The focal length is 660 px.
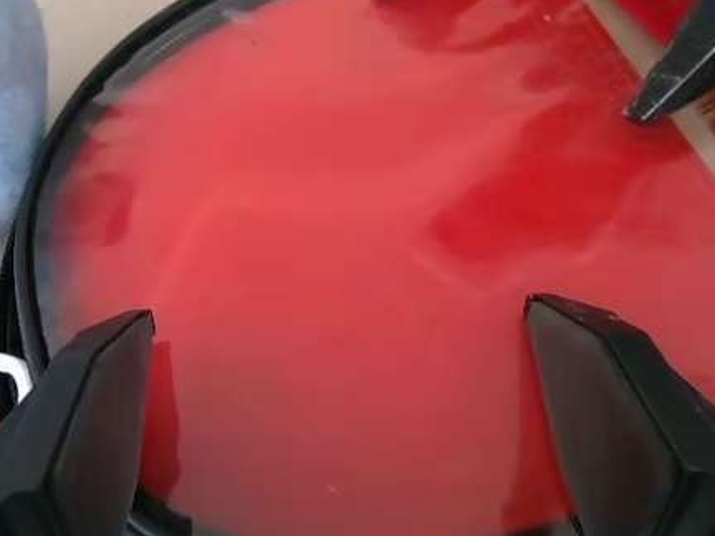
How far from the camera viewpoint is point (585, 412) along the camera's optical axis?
10.1cm

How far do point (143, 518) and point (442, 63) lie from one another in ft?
0.448

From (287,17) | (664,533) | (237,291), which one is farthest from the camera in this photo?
(287,17)

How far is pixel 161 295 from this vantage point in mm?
143

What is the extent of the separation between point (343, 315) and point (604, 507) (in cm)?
6.3

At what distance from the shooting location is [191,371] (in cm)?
13.3

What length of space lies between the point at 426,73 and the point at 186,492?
0.405 ft

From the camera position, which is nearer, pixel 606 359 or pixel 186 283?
pixel 606 359

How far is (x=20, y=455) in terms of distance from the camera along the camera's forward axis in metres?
0.078

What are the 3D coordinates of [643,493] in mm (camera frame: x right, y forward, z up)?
(36, 84, -28)

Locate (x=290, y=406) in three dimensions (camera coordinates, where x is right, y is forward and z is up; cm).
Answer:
(-1.3, 12.8, -2.7)

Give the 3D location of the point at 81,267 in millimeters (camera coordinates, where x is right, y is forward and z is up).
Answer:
(-65, 151, 0)

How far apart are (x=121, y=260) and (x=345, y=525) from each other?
0.264ft

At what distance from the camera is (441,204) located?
151 mm

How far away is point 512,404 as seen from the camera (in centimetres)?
12.3

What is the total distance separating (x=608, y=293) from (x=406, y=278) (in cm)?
4.0

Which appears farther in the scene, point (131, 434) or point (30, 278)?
point (30, 278)

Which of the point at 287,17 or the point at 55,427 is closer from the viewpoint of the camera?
the point at 55,427

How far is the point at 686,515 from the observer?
78mm

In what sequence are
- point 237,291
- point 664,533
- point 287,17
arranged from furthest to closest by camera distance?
point 287,17 → point 237,291 → point 664,533

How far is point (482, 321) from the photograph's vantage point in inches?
5.24

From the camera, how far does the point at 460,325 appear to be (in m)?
0.133

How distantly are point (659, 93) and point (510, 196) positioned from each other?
0.041 metres
